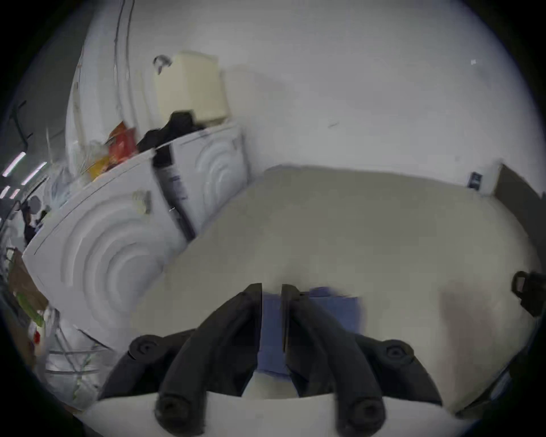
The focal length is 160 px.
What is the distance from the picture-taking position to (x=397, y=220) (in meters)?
0.479

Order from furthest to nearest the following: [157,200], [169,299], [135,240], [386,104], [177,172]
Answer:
[386,104]
[177,172]
[157,200]
[135,240]
[169,299]

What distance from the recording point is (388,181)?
2.517 feet

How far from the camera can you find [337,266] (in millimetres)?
377

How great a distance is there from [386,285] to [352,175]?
750 millimetres

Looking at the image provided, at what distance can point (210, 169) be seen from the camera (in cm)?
75.3

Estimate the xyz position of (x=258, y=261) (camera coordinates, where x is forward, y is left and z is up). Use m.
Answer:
(0.433, 0.040, -0.115)

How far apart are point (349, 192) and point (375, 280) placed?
48.1 centimetres

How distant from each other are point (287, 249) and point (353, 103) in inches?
36.34

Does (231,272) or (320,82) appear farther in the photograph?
(320,82)

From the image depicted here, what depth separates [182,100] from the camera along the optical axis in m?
0.592

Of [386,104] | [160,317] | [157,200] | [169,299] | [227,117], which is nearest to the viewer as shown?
[160,317]

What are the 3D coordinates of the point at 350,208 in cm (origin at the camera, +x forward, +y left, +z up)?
(58.2, -29.8, 4.0)

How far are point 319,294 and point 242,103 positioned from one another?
3.832 feet

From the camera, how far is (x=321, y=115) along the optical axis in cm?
82.6

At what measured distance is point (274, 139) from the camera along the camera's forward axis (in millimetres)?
1009

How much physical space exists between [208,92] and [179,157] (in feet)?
1.804

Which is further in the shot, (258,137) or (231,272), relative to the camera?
(258,137)

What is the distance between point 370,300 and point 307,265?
17.9 centimetres

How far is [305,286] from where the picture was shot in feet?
1.140

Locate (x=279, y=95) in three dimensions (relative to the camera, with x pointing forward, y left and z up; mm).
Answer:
(821, -36, 778)

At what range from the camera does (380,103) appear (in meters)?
0.649

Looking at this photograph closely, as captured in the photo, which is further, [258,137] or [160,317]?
[258,137]
